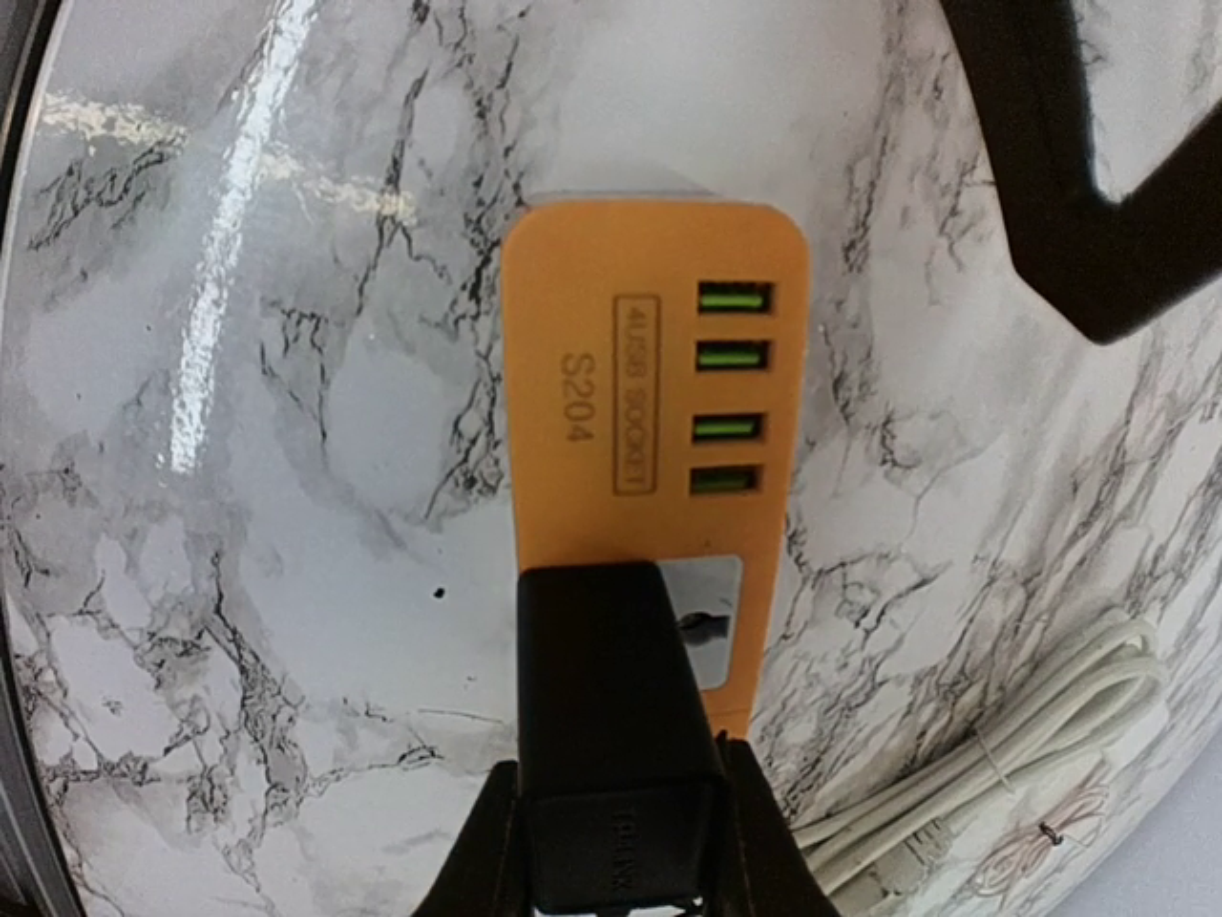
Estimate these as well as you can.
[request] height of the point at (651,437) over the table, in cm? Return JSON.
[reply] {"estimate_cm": 3.1}
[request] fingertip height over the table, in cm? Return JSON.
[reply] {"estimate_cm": 6.3}
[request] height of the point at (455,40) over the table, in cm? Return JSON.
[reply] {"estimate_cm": 0.0}
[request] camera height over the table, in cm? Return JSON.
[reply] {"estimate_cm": 12.7}
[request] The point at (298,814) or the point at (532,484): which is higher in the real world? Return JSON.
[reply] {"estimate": "point at (532,484)"}
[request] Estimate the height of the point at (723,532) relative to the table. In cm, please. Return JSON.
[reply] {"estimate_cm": 3.2}
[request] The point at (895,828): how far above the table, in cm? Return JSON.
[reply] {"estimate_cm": 2.0}
